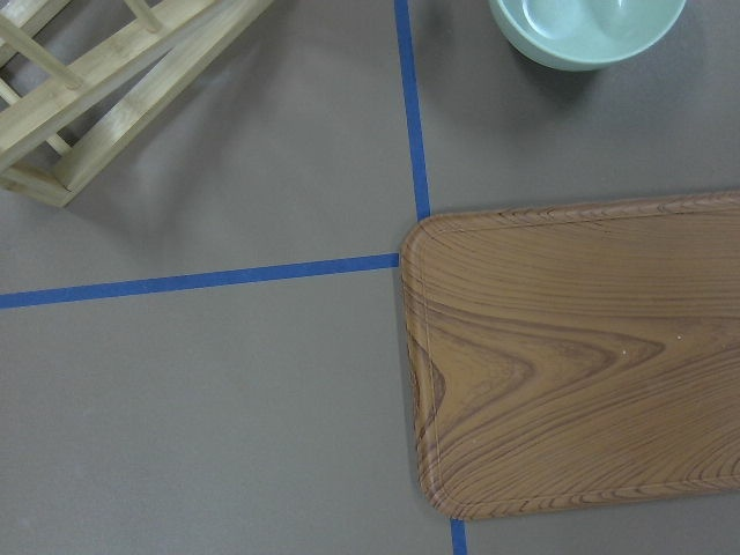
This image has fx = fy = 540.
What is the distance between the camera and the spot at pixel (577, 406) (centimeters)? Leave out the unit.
38.2
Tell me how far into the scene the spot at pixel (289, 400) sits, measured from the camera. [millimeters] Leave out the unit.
388
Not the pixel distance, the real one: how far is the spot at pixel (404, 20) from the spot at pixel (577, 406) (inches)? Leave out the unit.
12.1
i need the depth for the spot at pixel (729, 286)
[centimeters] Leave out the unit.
38.8
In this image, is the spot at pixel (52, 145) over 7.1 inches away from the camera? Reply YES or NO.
YES
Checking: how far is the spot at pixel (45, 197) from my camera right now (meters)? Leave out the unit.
0.355
